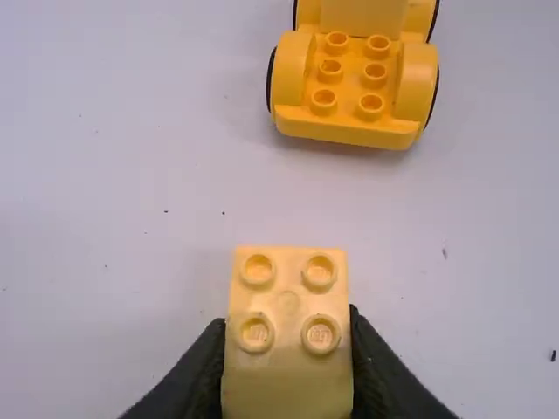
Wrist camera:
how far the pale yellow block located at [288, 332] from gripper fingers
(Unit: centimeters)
1.0 cm.
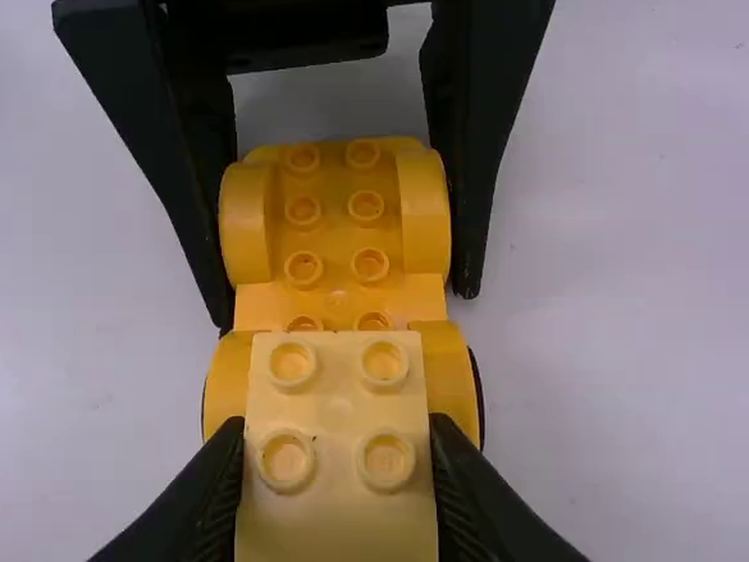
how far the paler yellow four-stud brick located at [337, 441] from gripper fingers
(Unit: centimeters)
1.0 cm.
